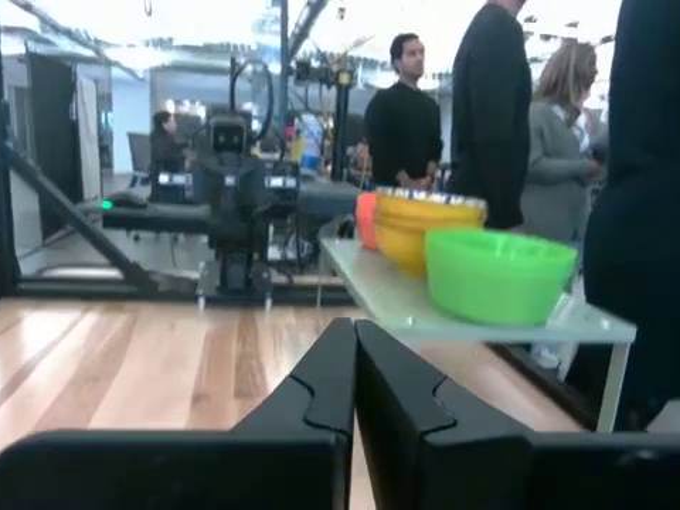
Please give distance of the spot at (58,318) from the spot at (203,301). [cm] 20.4
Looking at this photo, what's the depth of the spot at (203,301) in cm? 72.0
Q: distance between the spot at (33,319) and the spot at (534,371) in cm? 66.8
